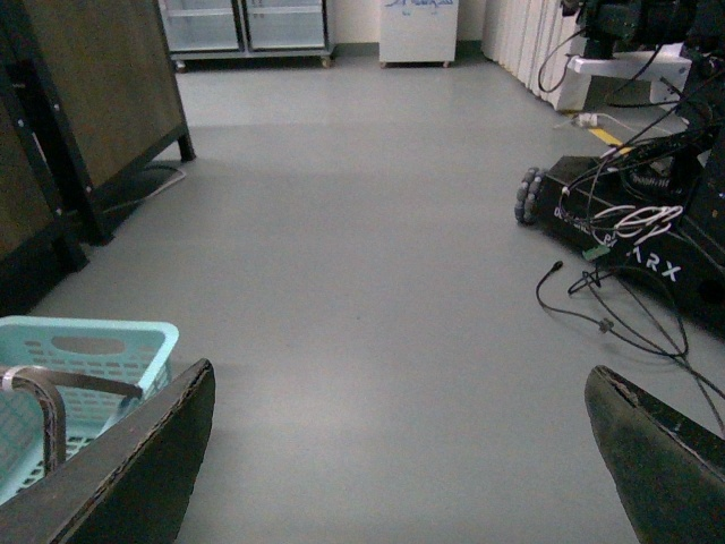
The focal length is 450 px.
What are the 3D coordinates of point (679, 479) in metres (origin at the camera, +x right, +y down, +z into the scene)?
(0.052, 0.033, 0.074)

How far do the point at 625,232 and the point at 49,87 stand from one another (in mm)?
1292

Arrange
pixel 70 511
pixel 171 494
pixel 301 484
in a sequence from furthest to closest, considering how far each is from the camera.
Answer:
pixel 301 484 → pixel 171 494 → pixel 70 511

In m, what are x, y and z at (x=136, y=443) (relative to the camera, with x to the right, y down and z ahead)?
(-0.036, 0.026, 0.071)

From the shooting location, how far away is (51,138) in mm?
1038

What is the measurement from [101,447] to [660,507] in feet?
0.308

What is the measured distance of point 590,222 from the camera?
0.981 m

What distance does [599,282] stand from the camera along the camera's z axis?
100.0 centimetres

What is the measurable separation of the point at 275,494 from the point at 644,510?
0.630 meters

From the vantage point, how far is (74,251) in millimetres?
1096

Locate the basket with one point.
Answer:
(79, 364)

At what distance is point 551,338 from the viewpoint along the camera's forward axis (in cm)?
86.9

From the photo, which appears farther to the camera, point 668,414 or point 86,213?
point 86,213

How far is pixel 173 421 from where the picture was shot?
80 millimetres

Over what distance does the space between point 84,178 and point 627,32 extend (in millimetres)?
1248

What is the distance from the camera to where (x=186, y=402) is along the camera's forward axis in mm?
84

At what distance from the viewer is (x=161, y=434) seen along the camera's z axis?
0.076m

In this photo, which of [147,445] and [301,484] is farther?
[301,484]
